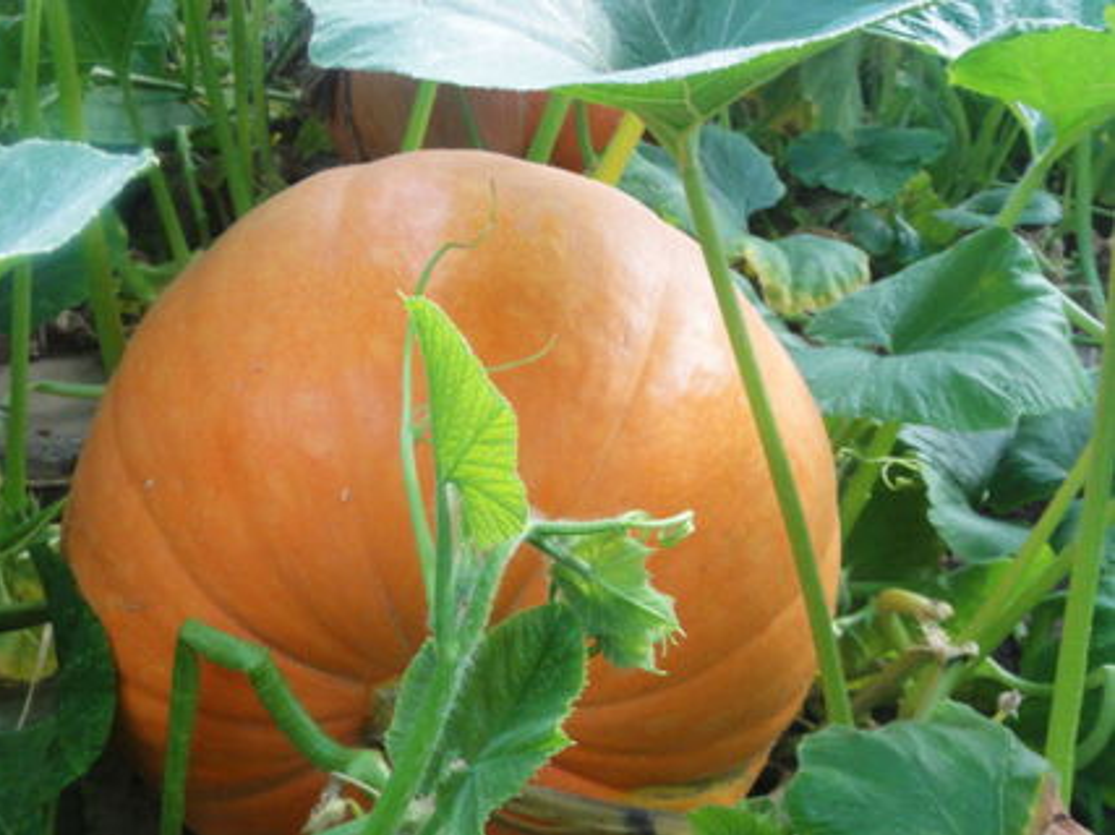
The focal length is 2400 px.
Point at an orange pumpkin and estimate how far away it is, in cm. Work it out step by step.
Position in the image: (327, 512)
Edges: (97, 418), (834, 575)
Size in pixels = sqrt((834 - 97)**2 + (575 - 418)**2) = 754 px
Physical size ~ 36.5 cm
Distance = focal length * physical size / size in pixels = 2400 * 36.5 / 754 = 116.2 cm
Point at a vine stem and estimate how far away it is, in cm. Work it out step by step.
Position in the image: (766, 434)
Edges: (682, 136), (849, 721)
Size in pixels = sqrt((849 - 682)**2 + (721 - 136)**2) = 608 px
Physical size ~ 28.0 cm
Distance = focal length * physical size / size in pixels = 2400 * 28.0 / 608 = 110.5 cm
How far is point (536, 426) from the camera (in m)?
1.129
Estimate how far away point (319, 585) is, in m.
1.133
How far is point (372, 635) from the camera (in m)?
1.138
